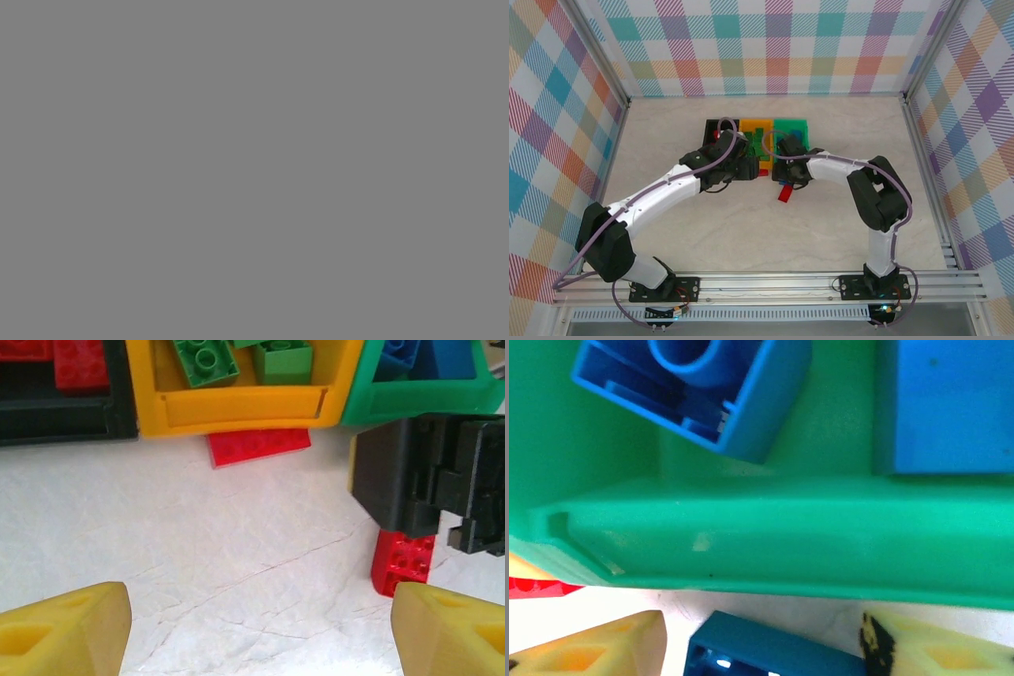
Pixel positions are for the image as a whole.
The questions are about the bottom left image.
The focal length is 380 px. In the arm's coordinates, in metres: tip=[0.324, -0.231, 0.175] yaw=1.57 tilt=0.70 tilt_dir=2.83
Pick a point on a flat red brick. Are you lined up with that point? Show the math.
Flat red brick: pixel (256, 444)
Going straight down, the gripper lands at: (199, 565)
Error right in the picture ~ 0.031 m
Error up in the picture ~ 0.073 m
Picture right, in the arm's axes = (cos(yaw), sin(yaw)) = (cos(1.57), sin(1.57)) = (0.001, 1.000)
Picture up, in the arm's axes = (-sin(yaw), cos(yaw)) = (-1.000, 0.001)
Move = error right * picture right + error up * picture up = 0.031 * (0.001, 1.000) + 0.073 * (-1.000, 0.001) = (-0.073, 0.031) m
Goal = tip + move = (0.324, -0.231) + (-0.073, 0.031) = (0.251, -0.200) m
Distance to move = sqrt((-0.073)**2 + 0.031**2) = 0.079 m
Lined up (within 0.02 m)? 0.079 >= 0.02, so no
